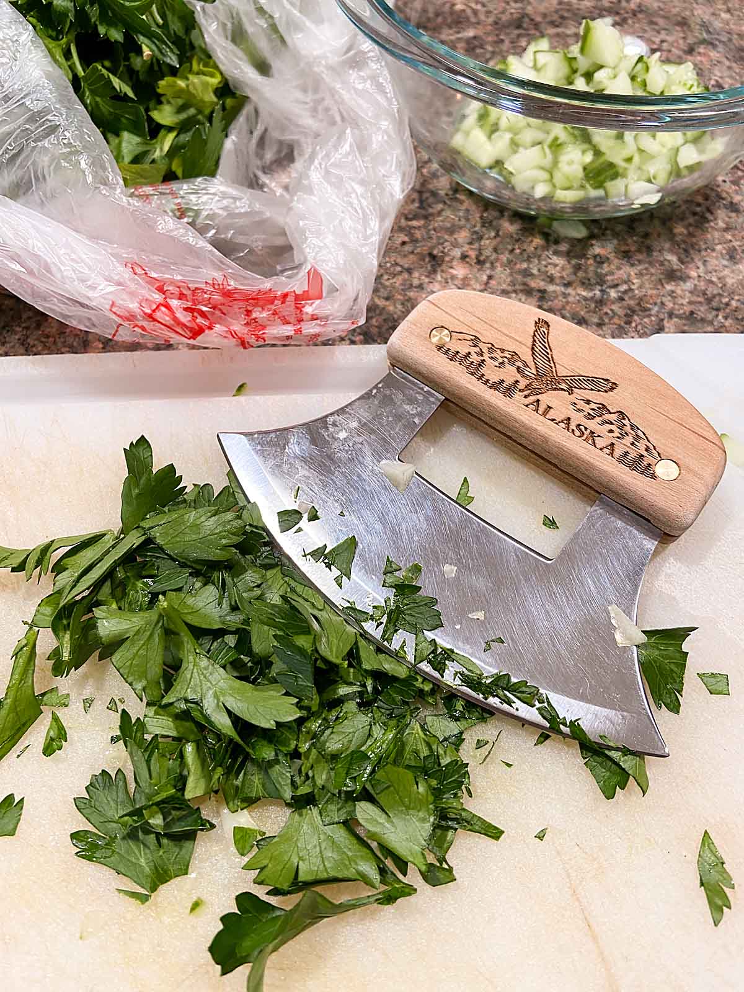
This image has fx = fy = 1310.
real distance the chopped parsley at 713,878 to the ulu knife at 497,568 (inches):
4.1
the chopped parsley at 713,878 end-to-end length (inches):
1.0
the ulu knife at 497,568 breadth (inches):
5.3
